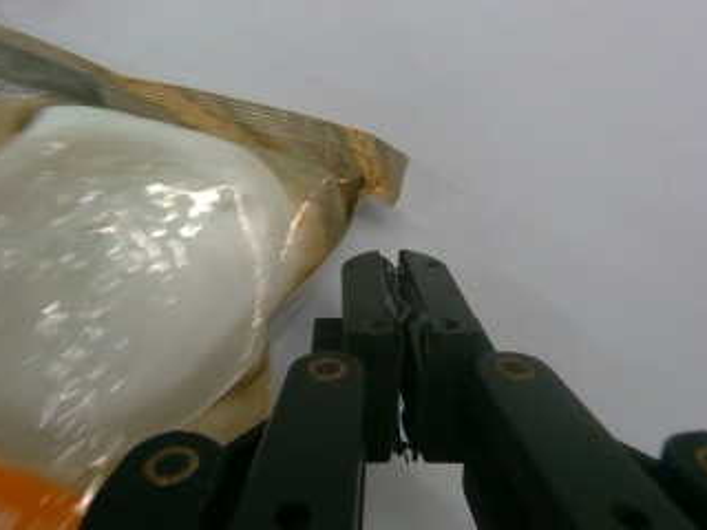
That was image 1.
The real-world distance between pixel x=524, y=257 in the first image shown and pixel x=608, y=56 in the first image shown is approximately 9.1 centimetres.
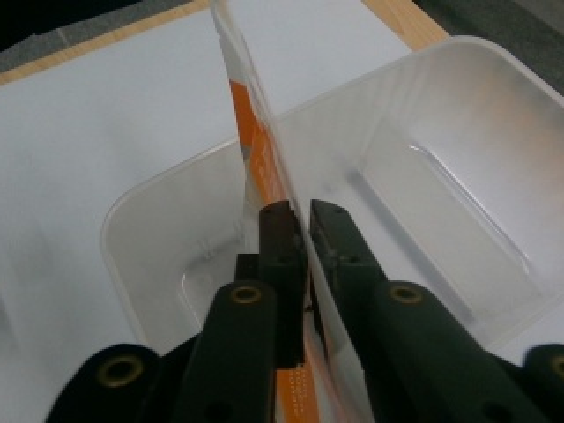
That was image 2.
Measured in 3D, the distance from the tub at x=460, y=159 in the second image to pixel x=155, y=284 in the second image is 22.9 centimetres.
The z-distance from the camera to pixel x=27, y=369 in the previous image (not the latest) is 10.9 centimetres.
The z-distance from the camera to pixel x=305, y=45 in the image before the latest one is 17.3 centimetres.
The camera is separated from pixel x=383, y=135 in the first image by 16.2 centimetres.
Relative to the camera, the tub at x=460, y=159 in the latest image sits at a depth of 27.8 centimetres.
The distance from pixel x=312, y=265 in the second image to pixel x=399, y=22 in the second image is 38.2 centimetres.
